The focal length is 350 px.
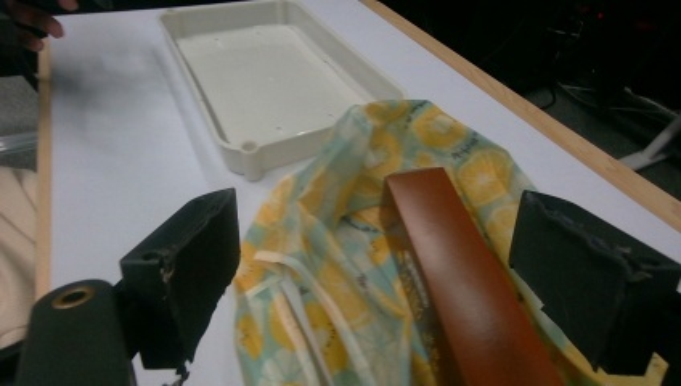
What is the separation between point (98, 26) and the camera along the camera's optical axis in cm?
50.5

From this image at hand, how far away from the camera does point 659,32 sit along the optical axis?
58.83 inches

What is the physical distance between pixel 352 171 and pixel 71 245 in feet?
0.733

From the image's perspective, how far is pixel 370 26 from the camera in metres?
0.588

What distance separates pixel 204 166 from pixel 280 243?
135 mm

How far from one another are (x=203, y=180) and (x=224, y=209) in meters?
0.260

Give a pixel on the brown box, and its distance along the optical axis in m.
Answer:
(458, 282), 0.207 m

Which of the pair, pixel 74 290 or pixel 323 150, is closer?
pixel 74 290

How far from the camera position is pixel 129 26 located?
51.3 centimetres

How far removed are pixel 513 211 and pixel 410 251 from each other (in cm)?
8.2

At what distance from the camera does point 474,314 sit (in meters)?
0.194

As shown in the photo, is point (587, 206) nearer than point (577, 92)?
Yes

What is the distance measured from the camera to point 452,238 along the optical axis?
0.748 ft

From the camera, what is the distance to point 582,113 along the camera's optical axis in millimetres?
1650

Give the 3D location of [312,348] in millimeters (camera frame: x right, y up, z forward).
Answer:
(-17, -96, 215)

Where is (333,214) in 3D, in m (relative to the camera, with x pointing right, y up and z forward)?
(-0.005, -0.016, 0.255)

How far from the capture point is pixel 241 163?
0.311 m

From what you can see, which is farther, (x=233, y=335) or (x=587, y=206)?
(x=587, y=206)
